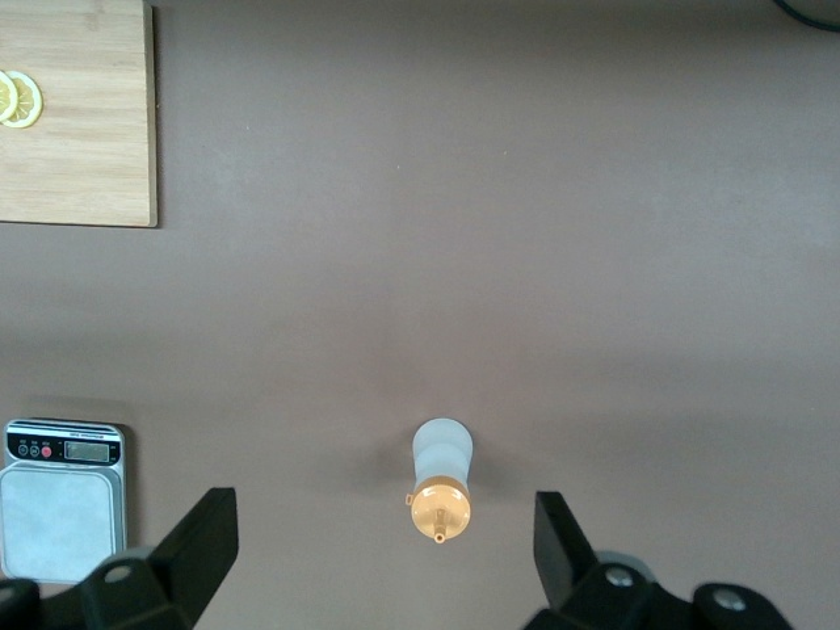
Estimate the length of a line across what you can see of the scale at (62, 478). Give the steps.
Actual span ~ 19.8 cm
Edges: (62, 582), (63, 420)
Span in the image = sqrt((63 - 62)**2 + (582 - 420)**2) = 162 px
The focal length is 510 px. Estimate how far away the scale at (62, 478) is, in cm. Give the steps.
Distance = focal length * actual span / span in the image = 510 * 19.8 / 162 = 62.3 cm
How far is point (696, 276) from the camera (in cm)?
56.3
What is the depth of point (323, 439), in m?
0.612
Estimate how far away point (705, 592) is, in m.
0.101
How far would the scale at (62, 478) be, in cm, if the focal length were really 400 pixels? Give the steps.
Distance = focal length * actual span / span in the image = 400 * 19.8 / 162 = 48.9 cm
